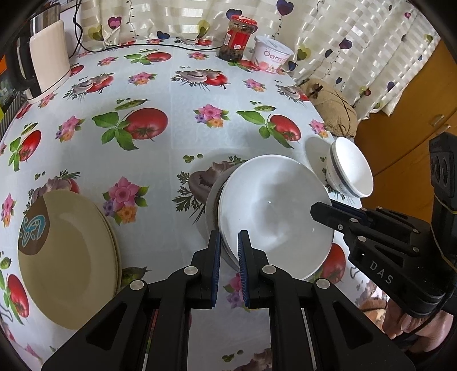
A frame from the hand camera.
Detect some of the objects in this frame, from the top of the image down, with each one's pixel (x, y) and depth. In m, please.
- white plastic yogurt cup: [268, 54], 0.346 m
- beige cushion: [339, 118], 0.507 m
- white bowl: [348, 172], 0.277 m

